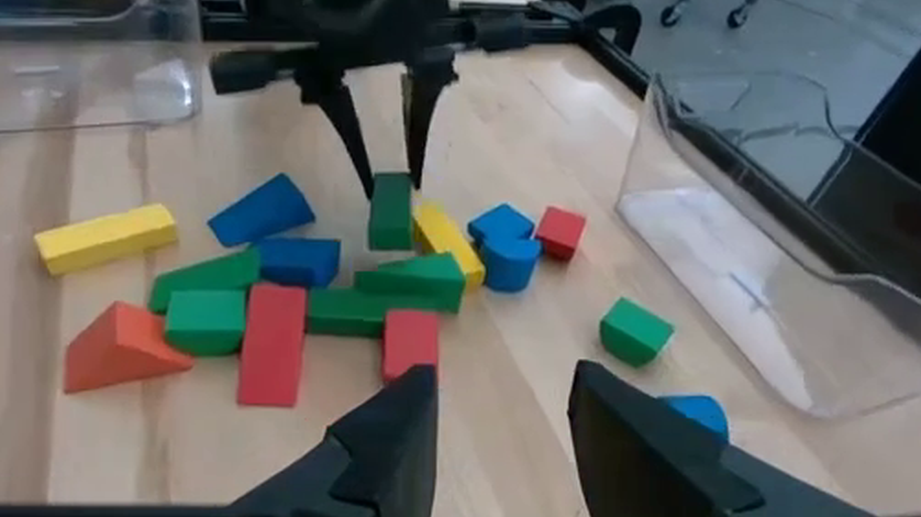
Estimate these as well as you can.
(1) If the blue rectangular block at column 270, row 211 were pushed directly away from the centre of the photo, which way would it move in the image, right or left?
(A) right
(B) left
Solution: (B) left
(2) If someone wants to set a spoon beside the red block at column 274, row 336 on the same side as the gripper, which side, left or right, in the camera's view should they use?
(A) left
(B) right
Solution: (B) right
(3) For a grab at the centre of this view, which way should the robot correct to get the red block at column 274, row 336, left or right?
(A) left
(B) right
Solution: (A) left
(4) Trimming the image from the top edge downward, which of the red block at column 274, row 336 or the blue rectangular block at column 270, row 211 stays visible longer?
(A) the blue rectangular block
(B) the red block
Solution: (B) the red block
